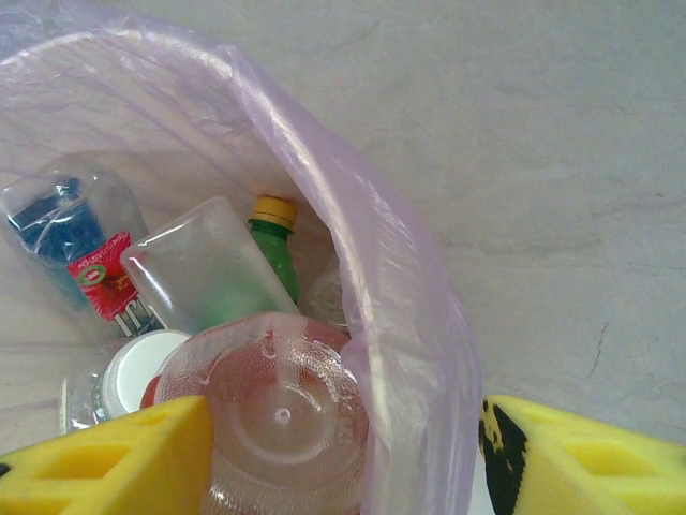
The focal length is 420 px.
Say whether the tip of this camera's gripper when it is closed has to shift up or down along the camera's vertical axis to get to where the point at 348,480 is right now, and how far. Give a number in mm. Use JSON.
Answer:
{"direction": "down", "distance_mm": 21}

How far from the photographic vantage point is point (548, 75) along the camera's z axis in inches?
14.93

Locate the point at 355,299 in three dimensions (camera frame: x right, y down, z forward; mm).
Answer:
(4, 9, 94)

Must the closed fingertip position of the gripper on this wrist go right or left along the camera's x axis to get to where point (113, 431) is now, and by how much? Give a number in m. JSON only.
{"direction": "left", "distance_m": 0.041}

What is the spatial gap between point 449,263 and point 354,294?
30.4 cm

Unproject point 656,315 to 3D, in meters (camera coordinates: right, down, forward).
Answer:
(0.243, 0.044, 0.319)

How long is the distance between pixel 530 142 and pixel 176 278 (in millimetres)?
326

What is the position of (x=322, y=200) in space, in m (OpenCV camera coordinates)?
(-0.004, -0.014, 0.100)

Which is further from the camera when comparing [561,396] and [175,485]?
[561,396]

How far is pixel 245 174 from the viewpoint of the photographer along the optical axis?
0.257 metres

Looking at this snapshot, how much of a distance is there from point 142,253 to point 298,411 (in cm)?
12.3

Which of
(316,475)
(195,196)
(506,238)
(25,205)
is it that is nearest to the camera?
(316,475)

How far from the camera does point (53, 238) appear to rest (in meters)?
0.213

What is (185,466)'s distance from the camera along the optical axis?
79mm

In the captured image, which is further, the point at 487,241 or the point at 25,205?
the point at 487,241

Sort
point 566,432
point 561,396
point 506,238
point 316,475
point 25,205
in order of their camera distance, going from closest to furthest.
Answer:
point 566,432, point 316,475, point 25,205, point 561,396, point 506,238

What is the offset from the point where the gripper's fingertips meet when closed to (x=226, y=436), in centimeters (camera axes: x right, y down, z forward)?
(-2.9, 0.9, 1.2)

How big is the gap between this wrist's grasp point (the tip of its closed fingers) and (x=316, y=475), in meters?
0.024

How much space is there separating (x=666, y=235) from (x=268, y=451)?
0.357 m

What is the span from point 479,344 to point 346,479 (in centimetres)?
28.3

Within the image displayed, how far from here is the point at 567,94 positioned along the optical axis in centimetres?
37.0

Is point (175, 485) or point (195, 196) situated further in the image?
point (195, 196)

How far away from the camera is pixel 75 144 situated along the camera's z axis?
21.3 cm

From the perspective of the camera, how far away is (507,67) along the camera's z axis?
39.4 centimetres

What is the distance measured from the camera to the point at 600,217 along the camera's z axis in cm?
34.4

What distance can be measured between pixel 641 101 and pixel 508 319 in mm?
212

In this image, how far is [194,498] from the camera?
0.084 meters
